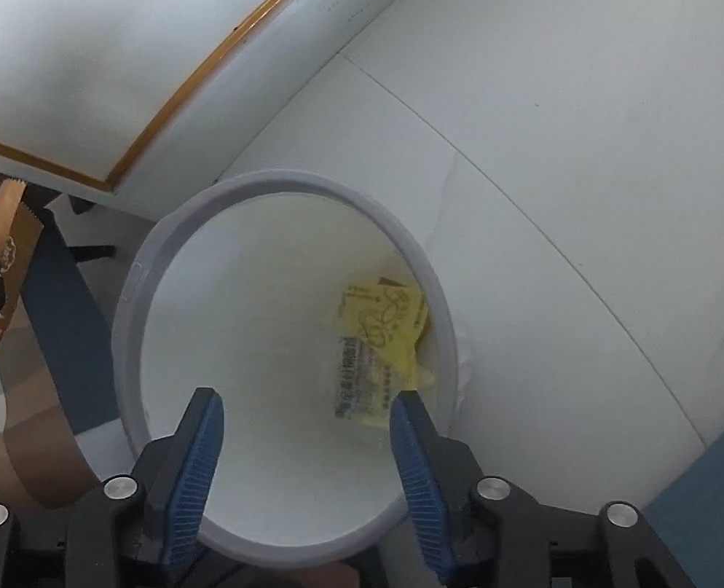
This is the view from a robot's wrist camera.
> Say which is more distant from the camera: the surface at <537, 460> or the surface at <191, 434>.
I think the surface at <537, 460>.
> If I'm looking through this camera, how far away is the surface at <239, 291>? [centimeters]
Close to 30.1 centimetres.
> What's the depth to the surface at <41, 117>? [centimeters]
29.4 centimetres from the camera.
> How far does the surface at <631, 236> lie from the point of view of this shot? [centimeters]
Around 33.6 centimetres.
> Looking at this photo, what's the depth of the surface at <27, 118>? [centimeters]
Roughly 28.4 centimetres.
> I'd like the distance from the camera to the surface at <593, 186>. [centimeters]
That's 35.3 centimetres.
